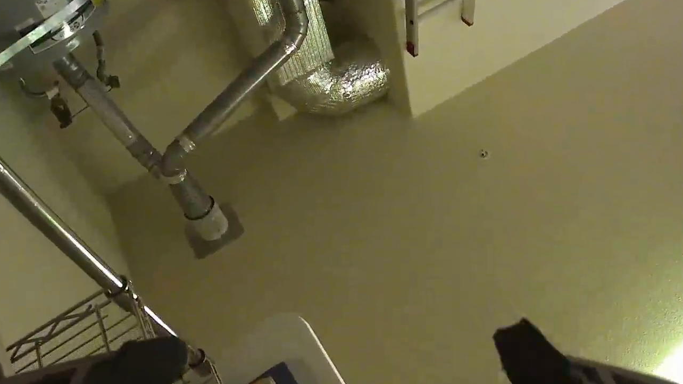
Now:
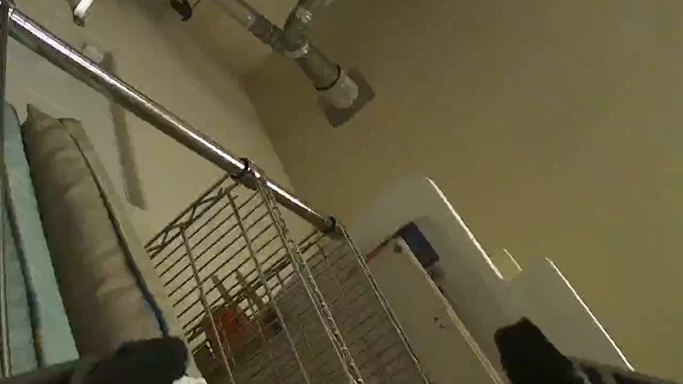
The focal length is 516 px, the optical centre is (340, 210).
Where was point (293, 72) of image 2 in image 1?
[164, 197]
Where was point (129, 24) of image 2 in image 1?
[1, 119]
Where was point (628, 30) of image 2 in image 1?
[481, 202]
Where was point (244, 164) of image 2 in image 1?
[122, 282]
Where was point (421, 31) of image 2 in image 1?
[296, 178]
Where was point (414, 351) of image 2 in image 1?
out of view
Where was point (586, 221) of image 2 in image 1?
[438, 374]
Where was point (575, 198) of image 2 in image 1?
[428, 351]
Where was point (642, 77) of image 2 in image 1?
[491, 245]
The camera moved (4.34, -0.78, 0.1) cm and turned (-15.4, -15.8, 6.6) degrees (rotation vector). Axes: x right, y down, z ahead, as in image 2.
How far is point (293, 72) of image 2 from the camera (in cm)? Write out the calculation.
Match in image 1: (164, 197)
Lens distortion: small
With the camera's turn undone = (164, 197) rotated by (15.4, 15.8, -6.6) degrees = (301, 70)
Disparity in x = 301 - 293 = 8 px, too small to triangulate
Estimated depth ~ 306.9 cm
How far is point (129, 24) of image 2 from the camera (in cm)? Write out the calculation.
Match in image 1: (1, 119)
Lens distortion: too large to triangulate
Estimated depth ~ 225.9 cm
